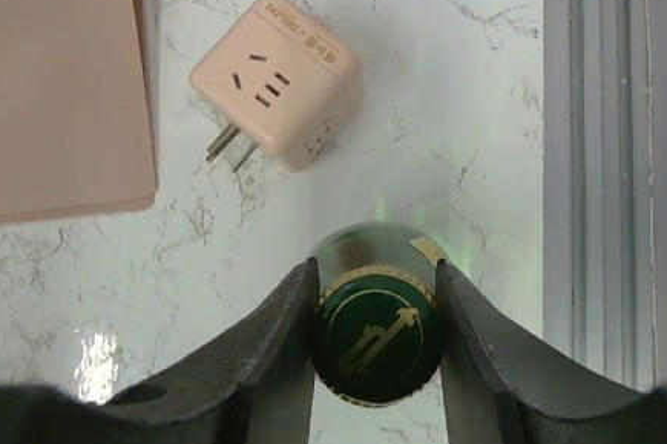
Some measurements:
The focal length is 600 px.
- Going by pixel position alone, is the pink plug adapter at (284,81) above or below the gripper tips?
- above
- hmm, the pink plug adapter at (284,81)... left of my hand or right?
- left
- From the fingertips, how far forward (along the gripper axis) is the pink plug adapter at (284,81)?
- around 125mm
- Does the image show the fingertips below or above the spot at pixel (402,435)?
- above
